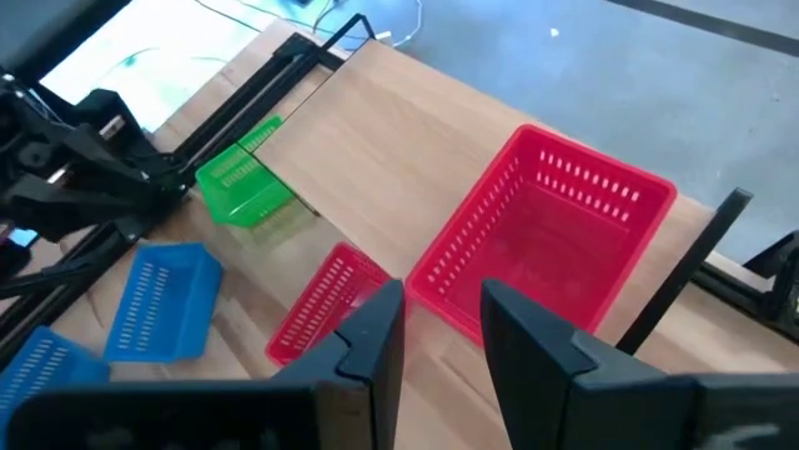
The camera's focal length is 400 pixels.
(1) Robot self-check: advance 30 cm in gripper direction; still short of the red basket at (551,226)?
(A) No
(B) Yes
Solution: A
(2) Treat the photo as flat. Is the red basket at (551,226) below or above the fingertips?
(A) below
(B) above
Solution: B
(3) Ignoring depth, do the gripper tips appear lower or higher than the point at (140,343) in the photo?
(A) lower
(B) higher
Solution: B
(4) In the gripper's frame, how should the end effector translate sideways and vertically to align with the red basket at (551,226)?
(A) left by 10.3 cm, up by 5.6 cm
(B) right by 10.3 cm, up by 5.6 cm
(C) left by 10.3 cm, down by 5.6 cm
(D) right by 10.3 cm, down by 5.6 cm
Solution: D
